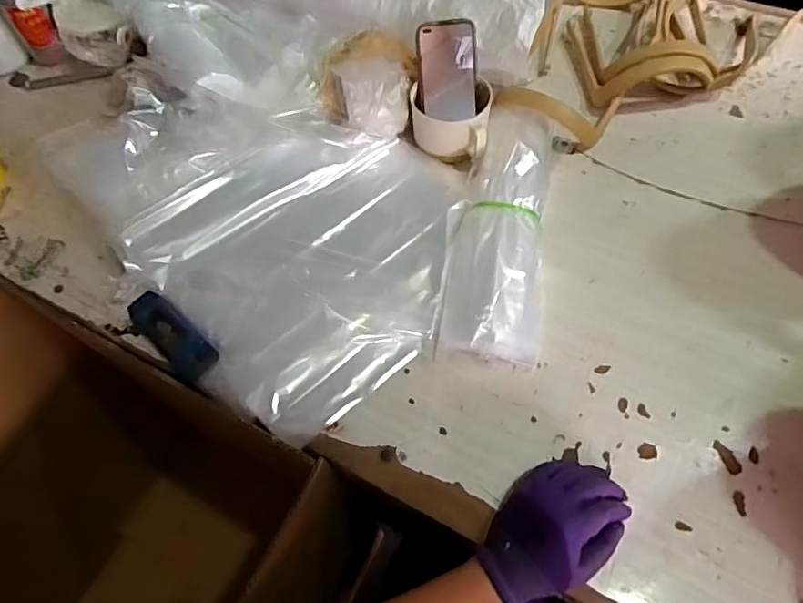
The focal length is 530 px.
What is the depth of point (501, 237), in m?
0.64
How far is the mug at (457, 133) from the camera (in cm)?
74.3
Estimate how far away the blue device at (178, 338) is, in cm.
63.1
